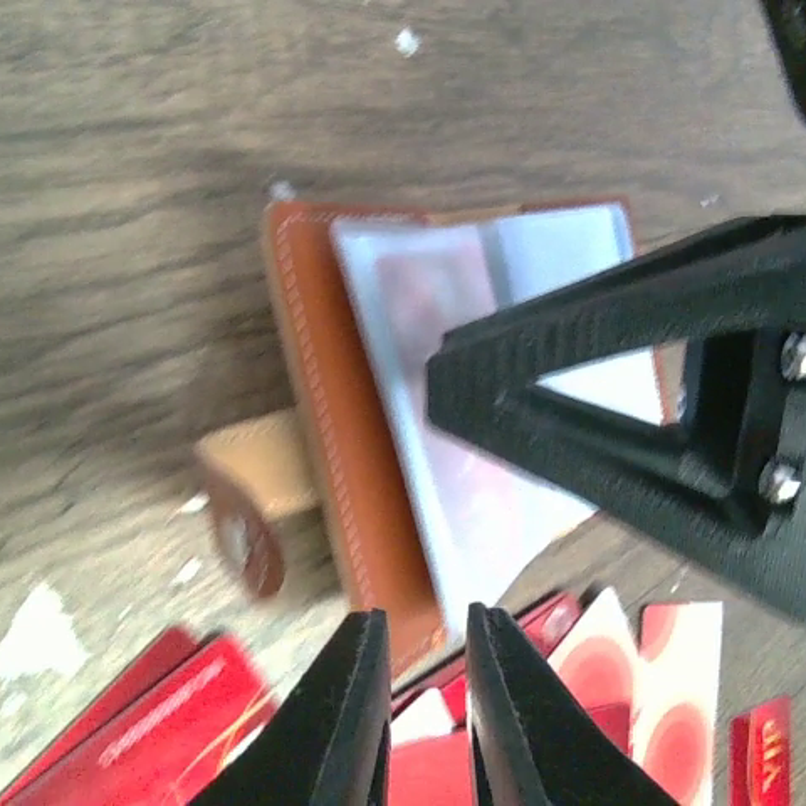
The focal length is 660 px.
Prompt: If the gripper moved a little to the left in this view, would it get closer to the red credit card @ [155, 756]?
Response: Yes

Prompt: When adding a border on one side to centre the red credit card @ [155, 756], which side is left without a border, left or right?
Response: Right

